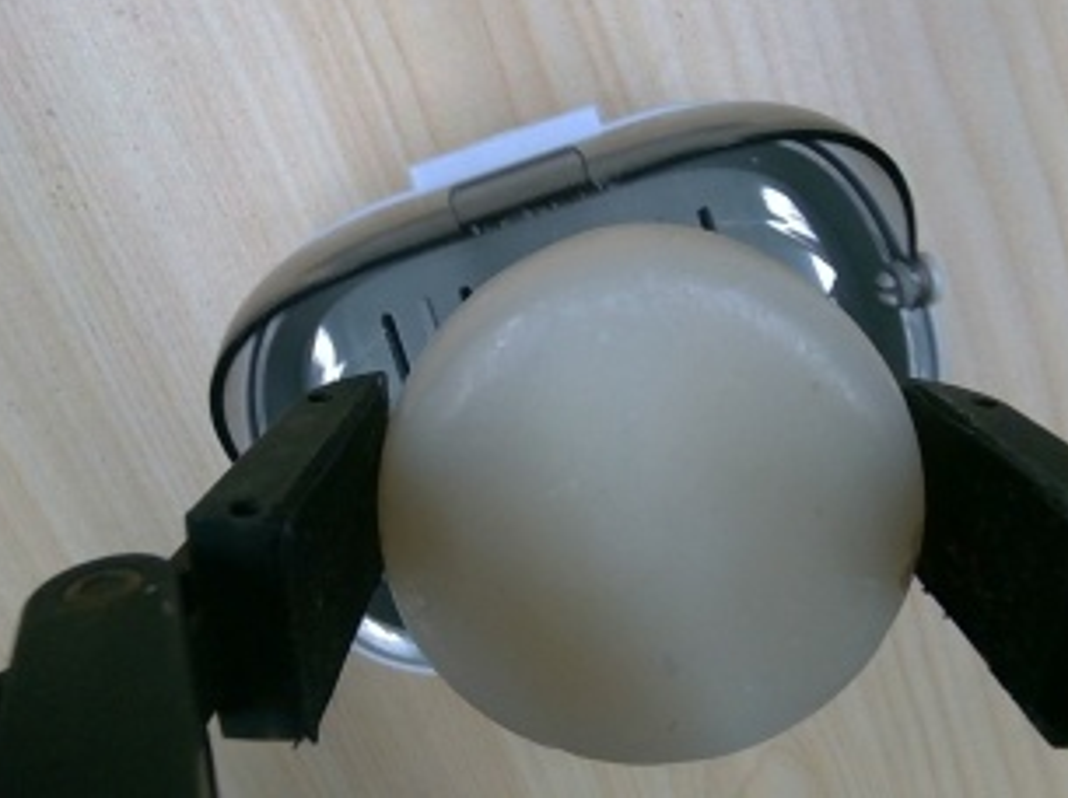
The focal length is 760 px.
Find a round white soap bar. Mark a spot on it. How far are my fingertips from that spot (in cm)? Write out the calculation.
Where the fingertips would meet: at (633, 421), depth ~ 11.2 cm
Round white soap bar: at (653, 491), depth ~ 7.7 cm
Ahead = object depth - fingertip depth = 7.7 - 11.2 = -3.5 cm
Right of the fingertips ~ -0.1 cm
Down from the fingertips ~ 0.5 cm
Straight-line distance = sqrt(ahead**2 + right**2 + down**2) = sqrt((-3.5)**2 + (-0.1)**2 + 0.5**2) = 3.5 cm
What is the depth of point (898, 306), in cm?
12.9
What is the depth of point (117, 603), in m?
0.062
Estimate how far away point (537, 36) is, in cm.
16.6
